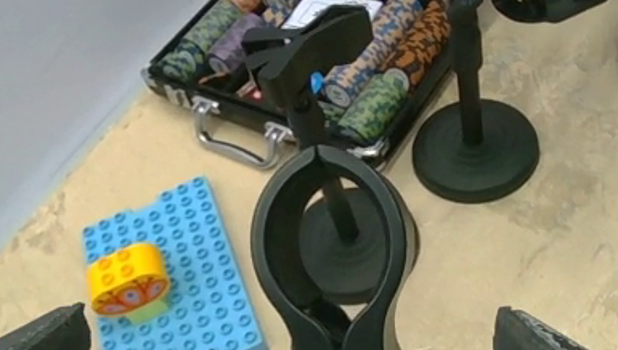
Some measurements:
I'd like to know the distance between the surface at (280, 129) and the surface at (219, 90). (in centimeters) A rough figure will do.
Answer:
Roughly 10 centimeters.
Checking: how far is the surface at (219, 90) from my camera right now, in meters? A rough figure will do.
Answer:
0.71 meters, roughly.
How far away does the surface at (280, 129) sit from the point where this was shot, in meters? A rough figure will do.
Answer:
Roughly 0.64 meters.
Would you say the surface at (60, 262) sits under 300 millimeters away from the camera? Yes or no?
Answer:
No.
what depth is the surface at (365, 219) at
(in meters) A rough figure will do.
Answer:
0.58 meters or so.
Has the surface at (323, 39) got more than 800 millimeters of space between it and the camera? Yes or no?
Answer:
No.
